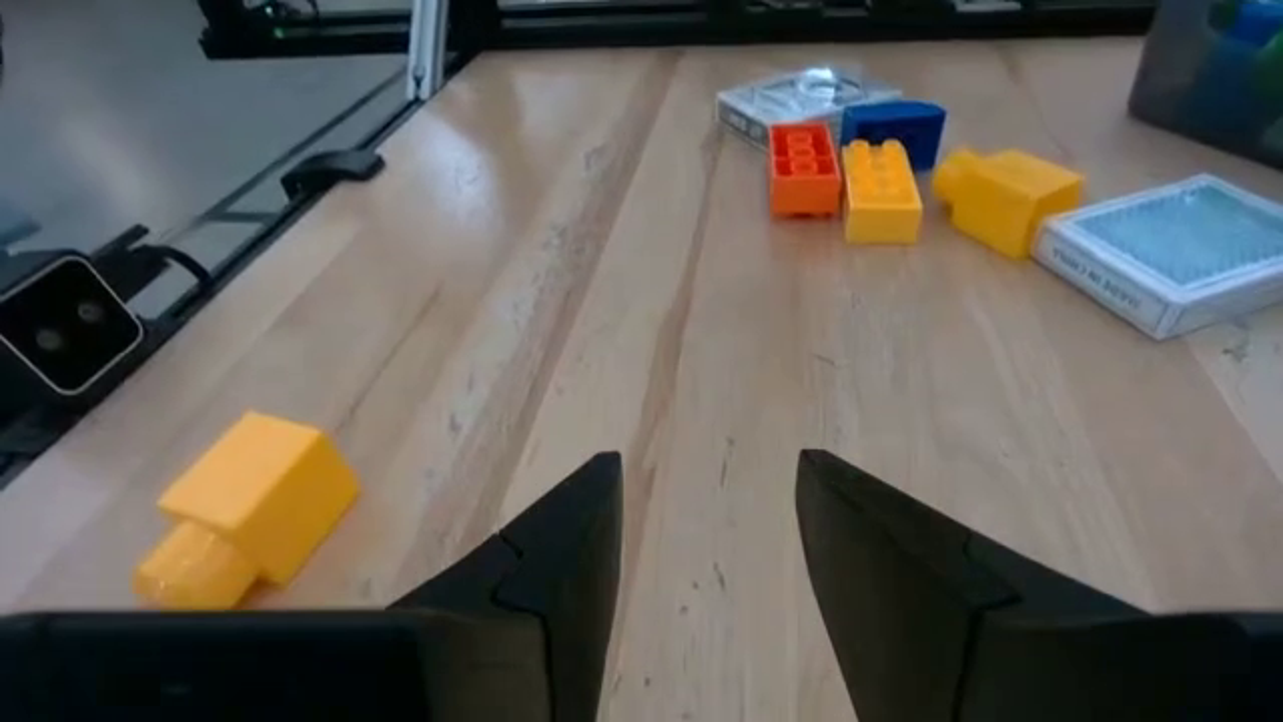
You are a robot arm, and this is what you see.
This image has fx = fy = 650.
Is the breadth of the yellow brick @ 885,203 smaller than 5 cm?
Yes
